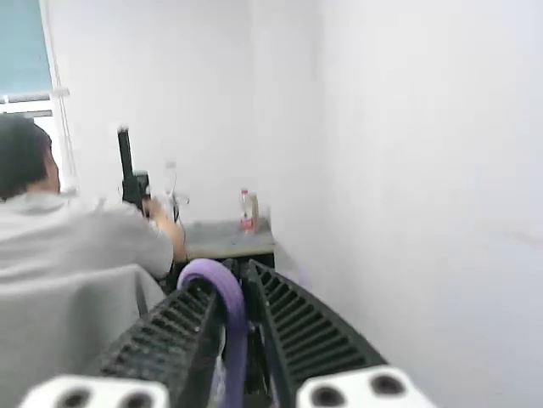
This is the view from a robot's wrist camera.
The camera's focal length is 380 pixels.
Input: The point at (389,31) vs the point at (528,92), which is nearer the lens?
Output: the point at (528,92)
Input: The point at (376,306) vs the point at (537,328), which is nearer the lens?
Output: the point at (537,328)
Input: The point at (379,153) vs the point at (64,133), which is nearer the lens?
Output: the point at (379,153)
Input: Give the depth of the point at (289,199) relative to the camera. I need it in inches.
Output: 69.2 inches
